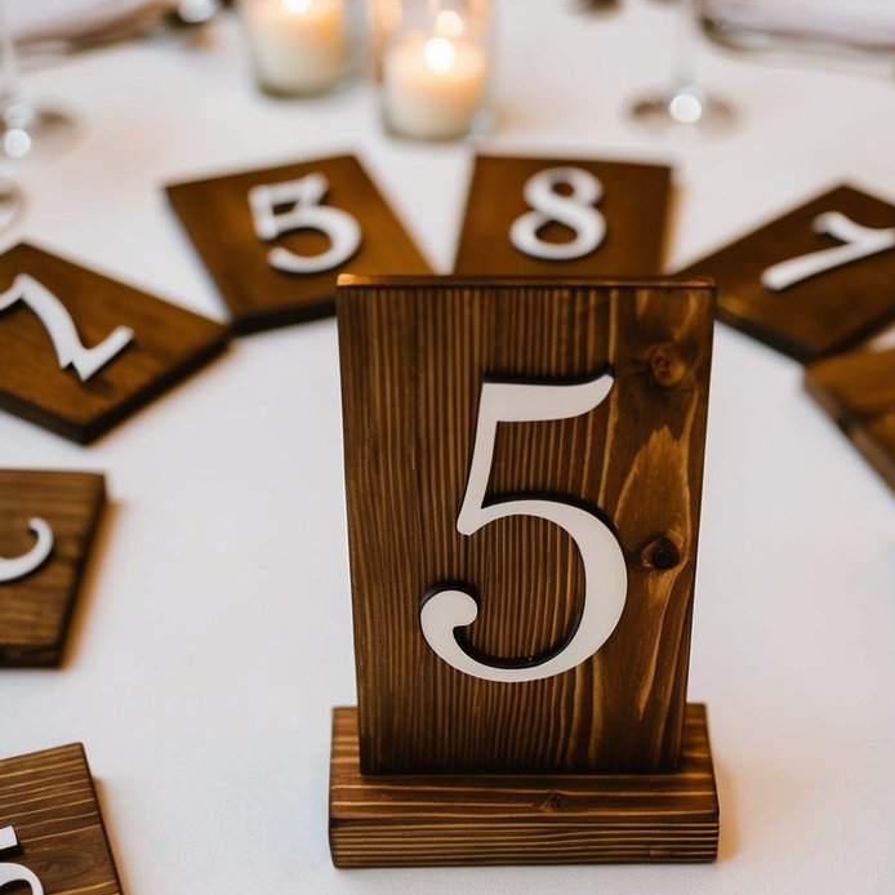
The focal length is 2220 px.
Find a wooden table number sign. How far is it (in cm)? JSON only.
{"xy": [524, 570], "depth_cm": 77.2}
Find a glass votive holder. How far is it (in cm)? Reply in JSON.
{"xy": [431, 35], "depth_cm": 113.0}
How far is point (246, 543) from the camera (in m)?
0.917
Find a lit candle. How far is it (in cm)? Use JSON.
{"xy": [298, 36], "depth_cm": 117.0}
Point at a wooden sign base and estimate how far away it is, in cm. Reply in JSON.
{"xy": [524, 813], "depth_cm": 79.5}
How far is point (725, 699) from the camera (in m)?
0.863
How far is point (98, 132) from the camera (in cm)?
117.0
